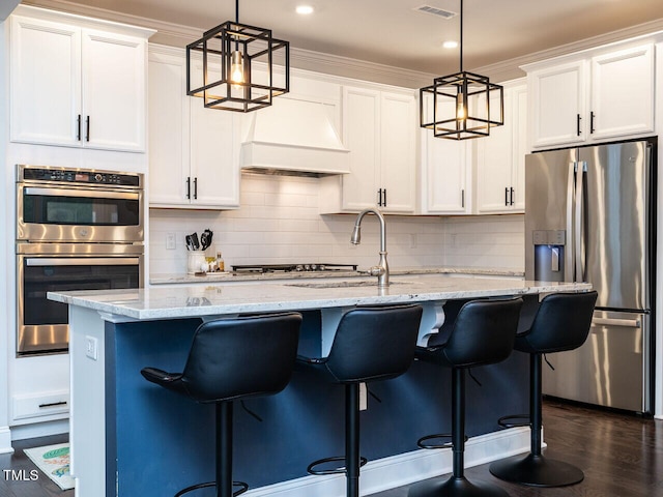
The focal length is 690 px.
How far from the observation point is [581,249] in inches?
187

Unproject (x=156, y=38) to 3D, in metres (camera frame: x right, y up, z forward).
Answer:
(-1.32, 1.58, 5.16)

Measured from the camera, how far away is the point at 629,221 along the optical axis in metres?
4.54

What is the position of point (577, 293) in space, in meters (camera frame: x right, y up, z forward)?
(1.16, -0.21, 3.23)

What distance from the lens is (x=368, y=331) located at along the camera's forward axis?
2.46m

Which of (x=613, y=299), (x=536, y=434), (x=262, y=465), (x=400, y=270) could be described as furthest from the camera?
(x=400, y=270)

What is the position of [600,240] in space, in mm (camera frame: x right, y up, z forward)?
(1832, 53, 4672)

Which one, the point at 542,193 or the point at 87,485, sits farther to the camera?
the point at 542,193

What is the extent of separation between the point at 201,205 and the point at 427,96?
2.33 meters

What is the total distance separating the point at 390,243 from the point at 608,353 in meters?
2.35

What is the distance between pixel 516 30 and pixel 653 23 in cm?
98

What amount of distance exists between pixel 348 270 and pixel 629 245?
203cm

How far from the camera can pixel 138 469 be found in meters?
2.52

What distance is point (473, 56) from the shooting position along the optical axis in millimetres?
6012

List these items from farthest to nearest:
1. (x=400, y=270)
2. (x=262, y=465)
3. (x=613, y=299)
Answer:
1. (x=400, y=270)
2. (x=613, y=299)
3. (x=262, y=465)

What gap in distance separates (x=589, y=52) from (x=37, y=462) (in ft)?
14.3

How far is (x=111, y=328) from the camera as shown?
2496 mm

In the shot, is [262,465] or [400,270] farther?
[400,270]

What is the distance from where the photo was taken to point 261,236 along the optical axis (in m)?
5.59

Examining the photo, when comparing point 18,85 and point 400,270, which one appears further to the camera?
point 400,270

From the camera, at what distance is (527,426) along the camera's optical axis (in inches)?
144

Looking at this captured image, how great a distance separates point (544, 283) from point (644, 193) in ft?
4.43

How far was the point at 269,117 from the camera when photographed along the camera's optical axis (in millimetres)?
5121
